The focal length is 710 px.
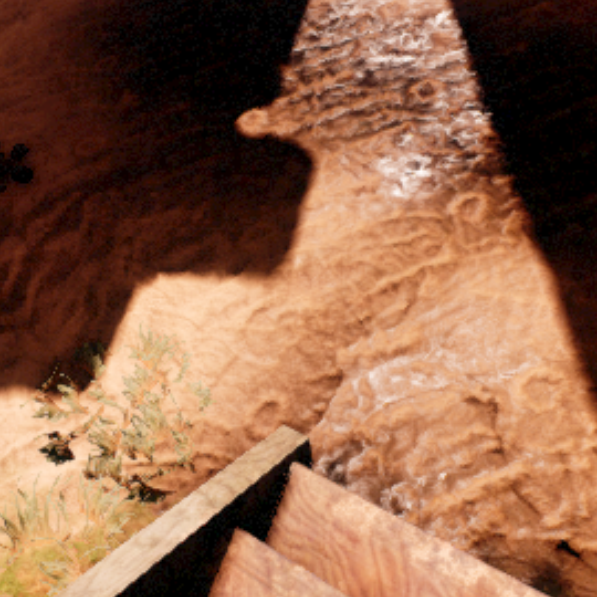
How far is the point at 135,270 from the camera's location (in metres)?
3.34

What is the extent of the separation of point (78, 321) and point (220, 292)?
2.21 feet

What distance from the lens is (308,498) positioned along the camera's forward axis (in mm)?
2383

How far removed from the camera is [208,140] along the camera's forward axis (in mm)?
3967

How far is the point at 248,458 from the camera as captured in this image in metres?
2.35

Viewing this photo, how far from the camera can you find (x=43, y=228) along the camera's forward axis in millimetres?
3613

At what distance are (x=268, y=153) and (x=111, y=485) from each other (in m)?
2.00

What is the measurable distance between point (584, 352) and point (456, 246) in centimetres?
70

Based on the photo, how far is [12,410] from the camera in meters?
2.88

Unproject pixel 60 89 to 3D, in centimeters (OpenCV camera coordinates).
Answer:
(-164, -144, 459)

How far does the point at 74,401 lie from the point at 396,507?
133 centimetres

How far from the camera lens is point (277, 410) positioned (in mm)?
2788

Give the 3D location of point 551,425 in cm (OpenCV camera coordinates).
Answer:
(85, 43, 267)

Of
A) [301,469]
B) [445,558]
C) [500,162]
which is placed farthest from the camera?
[500,162]

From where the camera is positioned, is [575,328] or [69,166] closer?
[575,328]

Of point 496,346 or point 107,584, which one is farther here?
point 496,346

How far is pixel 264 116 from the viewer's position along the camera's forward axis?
161 inches

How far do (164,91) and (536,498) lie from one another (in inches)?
125

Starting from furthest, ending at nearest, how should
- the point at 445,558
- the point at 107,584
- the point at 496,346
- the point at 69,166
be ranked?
1. the point at 69,166
2. the point at 496,346
3. the point at 445,558
4. the point at 107,584

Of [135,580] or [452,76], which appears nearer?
[135,580]

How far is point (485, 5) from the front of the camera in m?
4.58

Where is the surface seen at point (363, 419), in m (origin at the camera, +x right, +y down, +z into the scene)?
(0.22, 0.44, 2.74)

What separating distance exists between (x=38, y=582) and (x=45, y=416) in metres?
0.67
